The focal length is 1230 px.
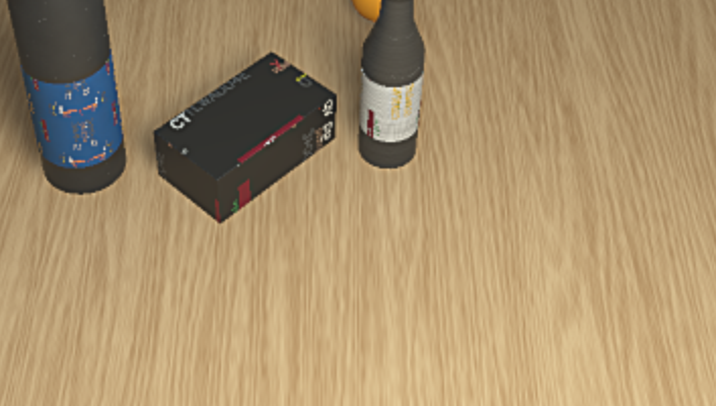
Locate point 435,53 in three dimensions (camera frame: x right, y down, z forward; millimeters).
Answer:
(86, -167, 1393)

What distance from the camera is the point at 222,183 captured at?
117.9cm

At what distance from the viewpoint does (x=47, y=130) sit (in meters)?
1.173

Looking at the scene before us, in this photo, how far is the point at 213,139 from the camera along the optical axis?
47.39 inches

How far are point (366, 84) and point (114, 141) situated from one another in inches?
10.08

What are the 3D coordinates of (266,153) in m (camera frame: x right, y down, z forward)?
(-0.089, -0.048, 1.211)

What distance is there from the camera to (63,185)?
4.036 ft

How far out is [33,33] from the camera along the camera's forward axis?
107.5 cm

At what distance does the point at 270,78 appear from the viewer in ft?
4.145

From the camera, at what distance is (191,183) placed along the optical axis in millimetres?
1213

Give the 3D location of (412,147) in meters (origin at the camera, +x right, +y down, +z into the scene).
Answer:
(0.055, -0.057, 1.270)

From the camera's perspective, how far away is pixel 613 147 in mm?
1307

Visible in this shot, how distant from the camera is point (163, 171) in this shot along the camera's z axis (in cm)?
124.4
